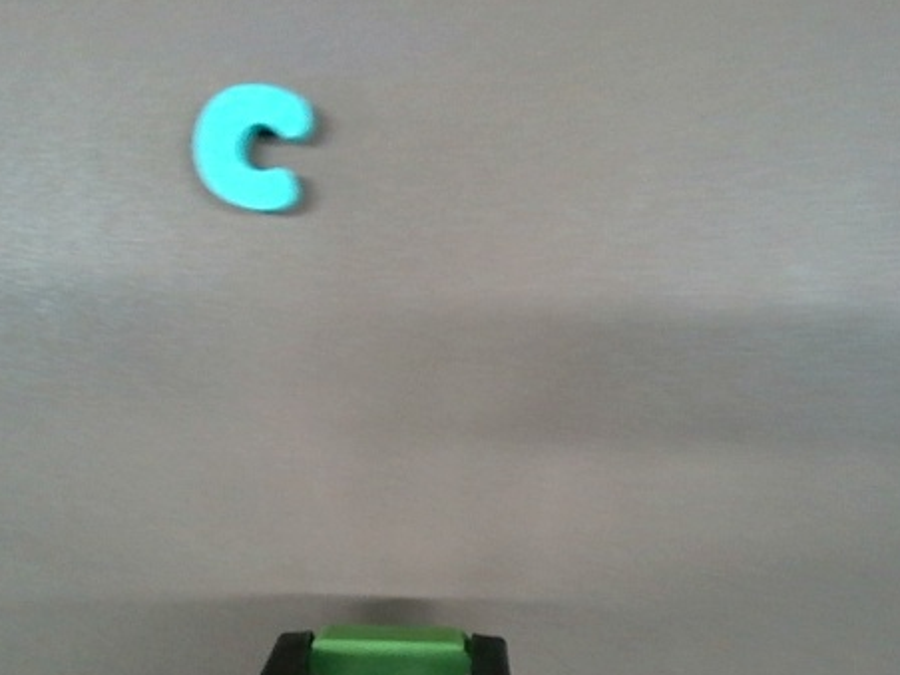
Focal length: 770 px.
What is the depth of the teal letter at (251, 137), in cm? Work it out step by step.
Actual size: about 2.5 cm
Opposite edges: (238, 206), (262, 83)
Size in pixels = sqrt((262 - 238)^2 + (206 - 83)^2) = 125 px
Distance = focal length * actual size / size in pixels = 770 * 2.5 / 125 = 15.4 cm
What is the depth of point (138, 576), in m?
0.175
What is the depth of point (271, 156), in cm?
16.2
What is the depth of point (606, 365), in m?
0.171
